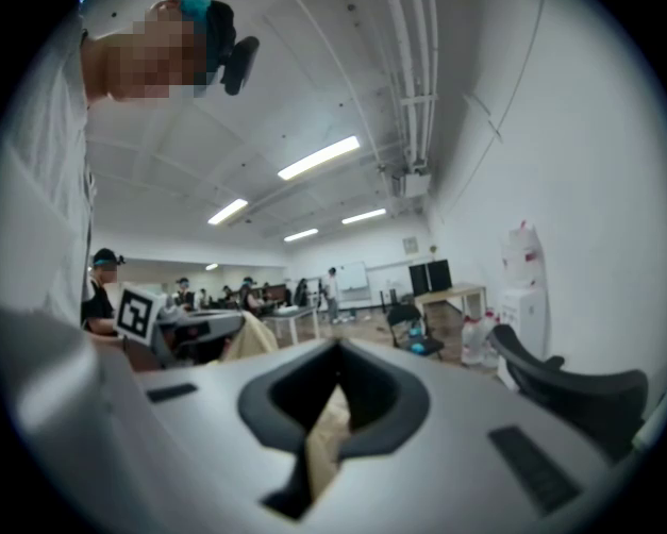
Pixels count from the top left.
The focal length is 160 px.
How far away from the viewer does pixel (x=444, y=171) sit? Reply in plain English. The distance between the camera and pixel (x=444, y=171) comes out to 224 centimetres.
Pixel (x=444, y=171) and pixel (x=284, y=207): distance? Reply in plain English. A straight line from pixel (x=444, y=171) to pixel (x=284, y=207) would be 412 centimetres long.
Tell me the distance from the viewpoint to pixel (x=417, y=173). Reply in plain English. Pixel (x=417, y=173) is at a depth of 252 centimetres.
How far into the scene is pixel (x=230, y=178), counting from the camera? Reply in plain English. Seen from the camera, pixel (x=230, y=178) lies at a depth of 293 centimetres.
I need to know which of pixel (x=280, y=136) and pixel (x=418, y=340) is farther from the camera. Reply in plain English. Seen from the camera, of pixel (x=280, y=136) and pixel (x=418, y=340) the further one is pixel (x=280, y=136).
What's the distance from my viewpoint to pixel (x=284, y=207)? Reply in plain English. Looking through the camera, pixel (x=284, y=207) is about 449 centimetres away.
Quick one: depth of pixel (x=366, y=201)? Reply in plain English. In camera coordinates, pixel (x=366, y=201) has a depth of 445 centimetres.
